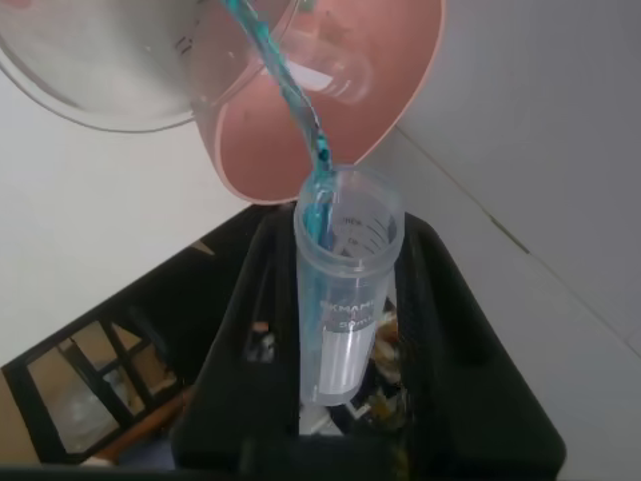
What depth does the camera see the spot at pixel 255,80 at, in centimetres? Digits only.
28.3
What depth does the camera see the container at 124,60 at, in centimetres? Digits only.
21.7
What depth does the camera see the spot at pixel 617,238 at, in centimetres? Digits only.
30.9
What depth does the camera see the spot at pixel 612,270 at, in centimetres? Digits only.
32.9
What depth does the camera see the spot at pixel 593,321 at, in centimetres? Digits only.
37.4
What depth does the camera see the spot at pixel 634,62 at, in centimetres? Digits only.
23.4
